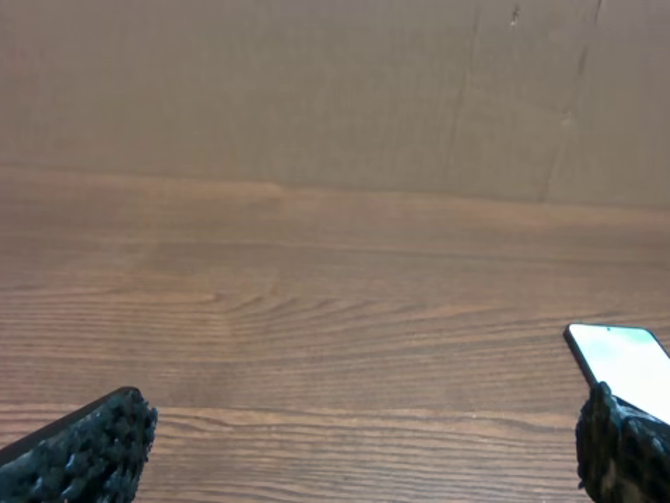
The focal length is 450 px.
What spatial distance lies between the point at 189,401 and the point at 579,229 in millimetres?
489

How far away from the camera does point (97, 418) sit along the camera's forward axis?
8.2cm

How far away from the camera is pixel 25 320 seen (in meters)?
0.364

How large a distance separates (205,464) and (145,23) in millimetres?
492

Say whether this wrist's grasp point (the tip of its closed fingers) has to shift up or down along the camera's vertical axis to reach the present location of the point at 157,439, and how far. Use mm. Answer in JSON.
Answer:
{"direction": "down", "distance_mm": 78}

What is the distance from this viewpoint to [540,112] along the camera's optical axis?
56.9 centimetres

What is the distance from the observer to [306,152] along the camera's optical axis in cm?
60.4

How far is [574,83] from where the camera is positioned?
21.63 inches

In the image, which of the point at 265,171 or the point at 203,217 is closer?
the point at 203,217

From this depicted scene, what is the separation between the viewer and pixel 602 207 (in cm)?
61.4

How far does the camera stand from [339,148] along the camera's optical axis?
23.64 inches

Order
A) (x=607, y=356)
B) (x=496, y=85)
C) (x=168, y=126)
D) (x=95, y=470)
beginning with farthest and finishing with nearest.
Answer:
(x=168, y=126) > (x=496, y=85) > (x=607, y=356) > (x=95, y=470)

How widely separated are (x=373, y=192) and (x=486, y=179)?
159mm

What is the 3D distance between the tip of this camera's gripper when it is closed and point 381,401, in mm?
225

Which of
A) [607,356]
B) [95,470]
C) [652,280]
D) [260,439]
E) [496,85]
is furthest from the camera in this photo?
[496,85]

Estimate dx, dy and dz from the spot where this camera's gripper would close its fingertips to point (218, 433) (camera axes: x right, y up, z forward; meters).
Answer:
(-0.077, -0.078, 0.188)

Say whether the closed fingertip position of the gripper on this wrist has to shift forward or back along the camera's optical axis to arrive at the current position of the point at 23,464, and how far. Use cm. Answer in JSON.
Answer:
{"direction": "back", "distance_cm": 2.8}

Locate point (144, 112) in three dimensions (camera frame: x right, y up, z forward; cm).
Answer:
(-23.7, 17.4, 58.6)

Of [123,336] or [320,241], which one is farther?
[320,241]

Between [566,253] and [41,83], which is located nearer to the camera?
[566,253]

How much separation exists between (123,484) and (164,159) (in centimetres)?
57.9

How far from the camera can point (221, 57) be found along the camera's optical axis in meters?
0.551

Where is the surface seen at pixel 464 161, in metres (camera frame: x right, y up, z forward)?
(0.175, 0.122, 0.603)

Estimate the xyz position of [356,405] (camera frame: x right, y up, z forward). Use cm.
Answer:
(1.5, -10.4, 30.4)

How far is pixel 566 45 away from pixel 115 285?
0.562 metres

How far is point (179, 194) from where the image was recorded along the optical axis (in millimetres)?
570

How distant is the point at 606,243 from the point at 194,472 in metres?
0.503
